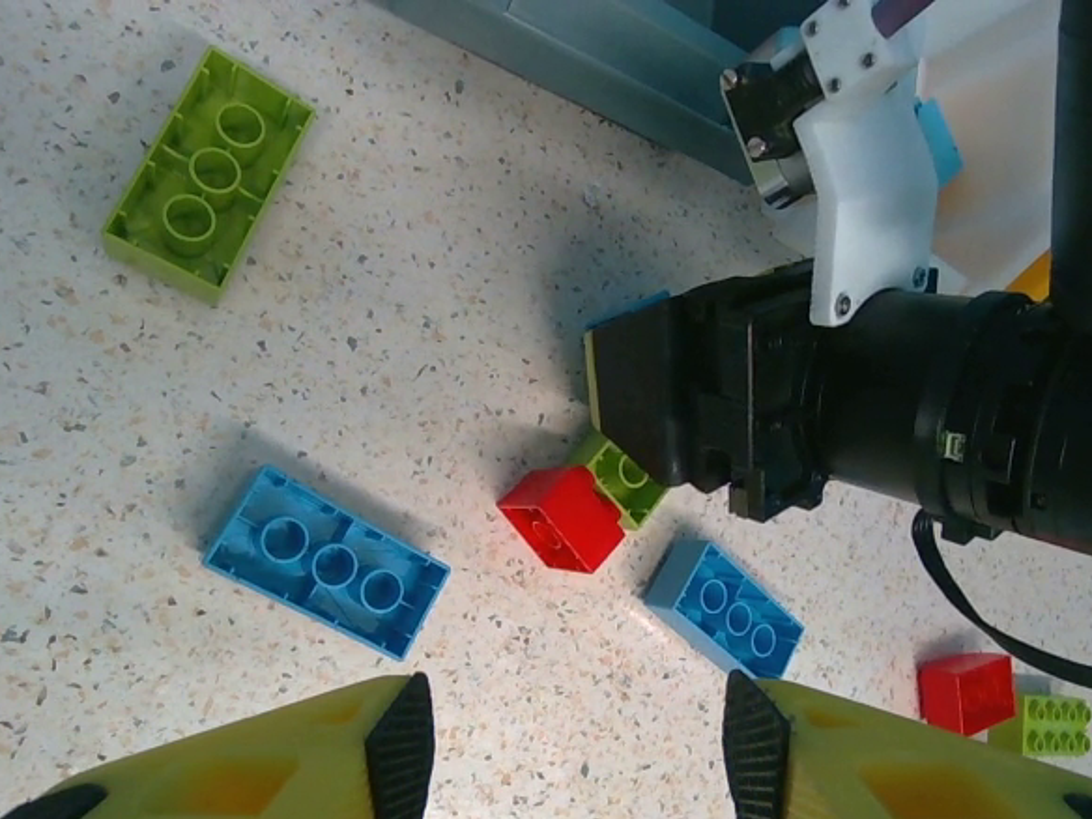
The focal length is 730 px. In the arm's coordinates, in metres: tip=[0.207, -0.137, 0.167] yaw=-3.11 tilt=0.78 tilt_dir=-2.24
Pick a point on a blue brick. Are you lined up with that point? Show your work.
Blue brick: pixel (285, 543)
Going straight down, the gripper lands at: (327, 604)
Error right in the image ≈ -0.012 m
Error up in the image ≈ 0.018 m
Image right, in the arm's axes = (cos(yaw), sin(yaw)) = (cos(-3.11), sin(-3.11)) = (-1.000, -0.032)
Image up, in the arm's axes = (-sin(yaw), cos(yaw)) = (0.032, -1.000)
Move = error right · image right + error up · image up = -0.012 · (-1.000, -0.032) + 0.018 · (0.032, -1.000) = (0.013, -0.018) m
New position = tip + move = (0.207, -0.137) + (0.013, -0.018) = (0.220, -0.155) m
Length of the move = √(0.013² + (-0.018)²) = 0.022 m
Lined up (within 0.02 m)? 0.022 ≥ 0.02, so no
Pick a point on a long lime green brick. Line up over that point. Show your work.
Long lime green brick: pixel (189, 210)
Going straight down, the gripper lands at: (327, 604)
Error right in the image ≈ -0.042 m
Error up in the image ≈ 0.109 m
Image right, in the arm's axes = (cos(yaw), sin(yaw)) = (cos(-3.11), sin(-3.11)) = (-1.000, -0.032)
Image up, in the arm's axes = (-sin(yaw), cos(yaw)) = (0.032, -1.000)
Move = error right · image right + error up · image up = -0.042 · (-1.000, -0.032) + 0.109 · (0.032, -1.000) = (0.045, -0.108) m
New position = tip + move = (0.207, -0.137) + (0.045, -0.108) = (0.252, -0.245) m
Length of the move = √(0.045² + (-0.108)²) = 0.117 m
Lined up to begin with (within 0.02 m)? 0.117 ≥ 0.02, so no
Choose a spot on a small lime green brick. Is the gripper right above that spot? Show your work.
Small lime green brick: pixel (1049, 724)
Going straight down, the gripper lands at: (327, 604)
Error right in the image ≈ 0.385 m
Error up in the image ≈ -0.085 m
Image right, in the arm's axes = (cos(yaw), sin(yaw)) = (cos(-3.11), sin(-3.11)) = (-1.000, -0.032)
Image up, in the arm's axes = (-sin(yaw), cos(yaw)) = (0.032, -1.000)
Move = error right · image right + error up · image up = 0.385 · (-1.000, -0.032) + (-0.085) · (0.032, -1.000) = (-0.388, 0.073) m
New position = tip + move = (0.207, -0.137) + (-0.388, 0.073) = (-0.181, -0.064) m
Length of the move = √((-0.388)² + 0.073²) = 0.395 m
Lined up (within 0.02 m)? 0.395 ≥ 0.02, so no
